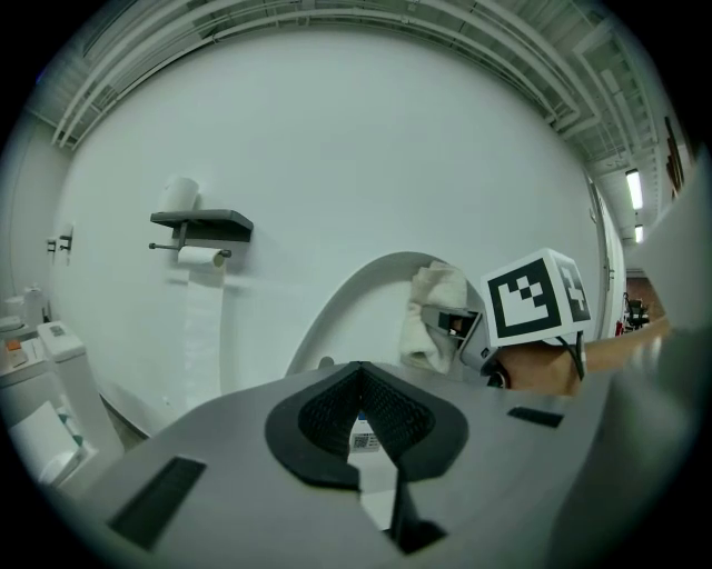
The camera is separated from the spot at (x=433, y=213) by 41.1 cm.
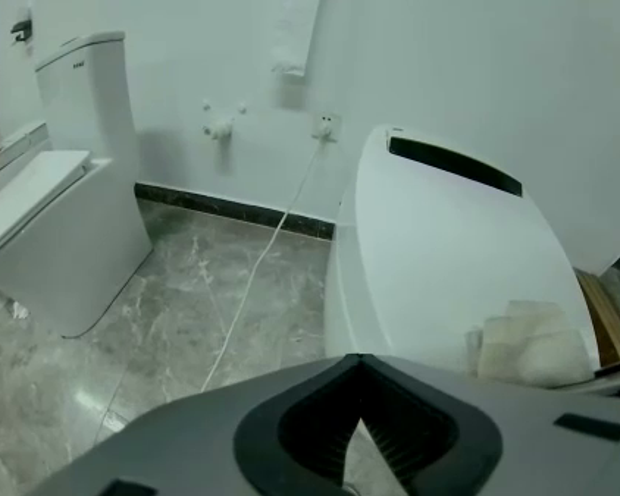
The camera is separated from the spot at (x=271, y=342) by 61.0 cm.
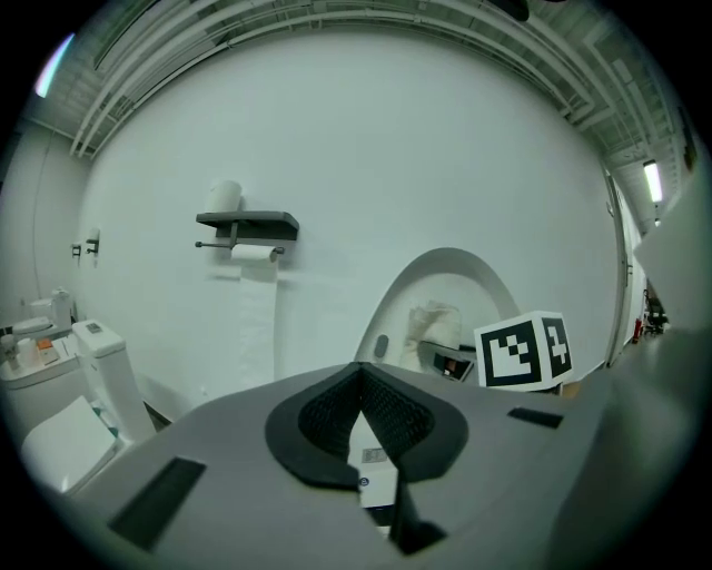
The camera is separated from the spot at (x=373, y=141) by 42.7 cm.
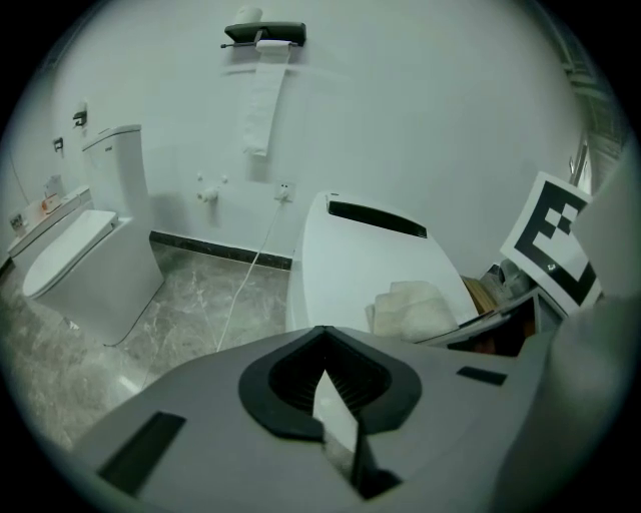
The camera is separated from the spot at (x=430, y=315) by 12.1 cm.
